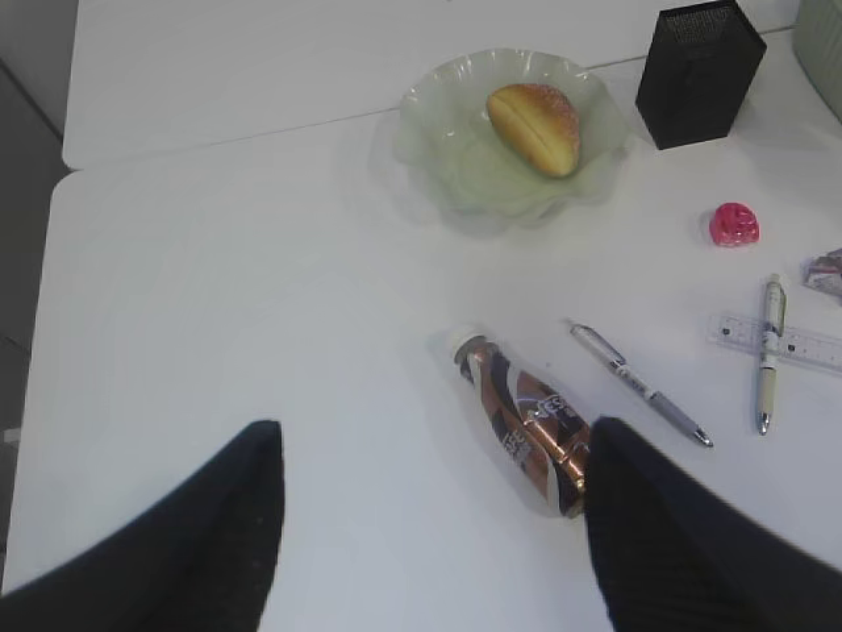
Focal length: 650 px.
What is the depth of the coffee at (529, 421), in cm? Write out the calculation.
True span ~ 5.6 cm
Edges: (501, 443), (561, 396)
Apparent span = sqrt((561 - 501)**2 + (443 - 396)**2) = 76 px
Depth = focal length * true span / apparent span = 650 * 5.6 / 76 = 47.9 cm
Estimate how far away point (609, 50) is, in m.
0.727
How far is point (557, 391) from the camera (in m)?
0.526
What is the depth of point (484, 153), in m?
0.660
